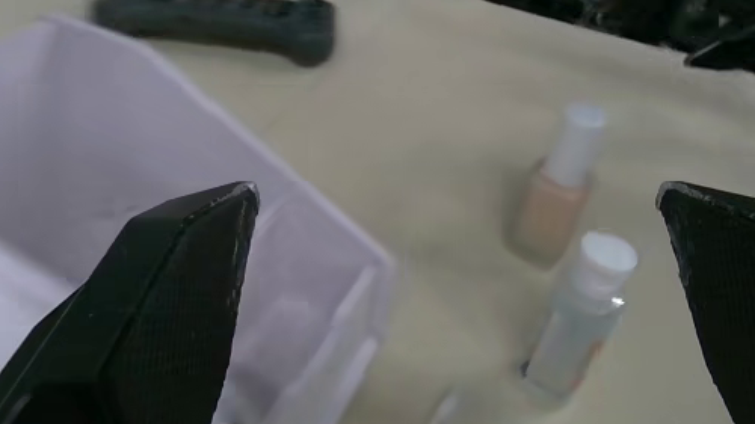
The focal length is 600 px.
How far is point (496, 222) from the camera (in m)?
0.39
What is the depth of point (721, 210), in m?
0.08
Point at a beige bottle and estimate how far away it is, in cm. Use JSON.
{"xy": [557, 193], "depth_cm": 34.3}
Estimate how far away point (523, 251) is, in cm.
37.2
